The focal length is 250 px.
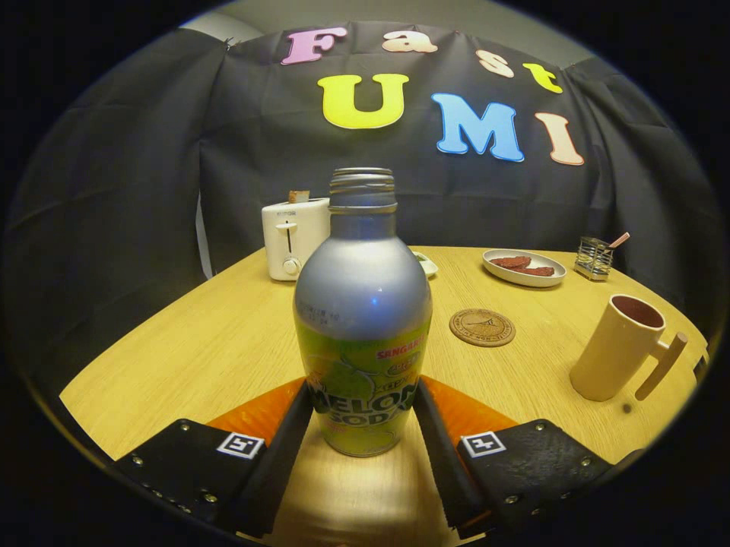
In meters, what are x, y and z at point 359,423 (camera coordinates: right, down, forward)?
(-0.003, 0.089, 0.107)

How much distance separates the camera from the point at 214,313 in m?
0.346

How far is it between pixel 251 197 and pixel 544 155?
1044 mm

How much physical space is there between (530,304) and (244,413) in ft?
1.370

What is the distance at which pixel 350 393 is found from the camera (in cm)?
9.8

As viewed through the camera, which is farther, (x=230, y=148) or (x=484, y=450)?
(x=230, y=148)

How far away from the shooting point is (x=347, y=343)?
0.284ft

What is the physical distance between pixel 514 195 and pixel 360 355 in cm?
86.0

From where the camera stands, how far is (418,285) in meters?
0.094

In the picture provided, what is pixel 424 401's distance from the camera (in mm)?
110

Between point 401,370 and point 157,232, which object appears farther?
point 157,232

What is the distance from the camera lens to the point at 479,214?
2.378 ft

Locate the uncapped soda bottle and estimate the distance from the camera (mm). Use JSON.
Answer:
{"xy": [363, 320], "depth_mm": 84}

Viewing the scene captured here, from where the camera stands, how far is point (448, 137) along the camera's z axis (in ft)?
2.110

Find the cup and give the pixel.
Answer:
(619, 347)

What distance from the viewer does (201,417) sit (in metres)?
0.153

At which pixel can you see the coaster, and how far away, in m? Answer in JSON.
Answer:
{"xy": [482, 327], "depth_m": 0.298}

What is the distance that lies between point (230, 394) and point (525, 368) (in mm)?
308

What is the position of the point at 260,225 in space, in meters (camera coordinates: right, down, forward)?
(-0.344, -0.185, 0.759)

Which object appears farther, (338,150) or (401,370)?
(338,150)

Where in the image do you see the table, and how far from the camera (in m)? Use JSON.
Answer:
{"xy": [204, 343], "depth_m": 0.267}
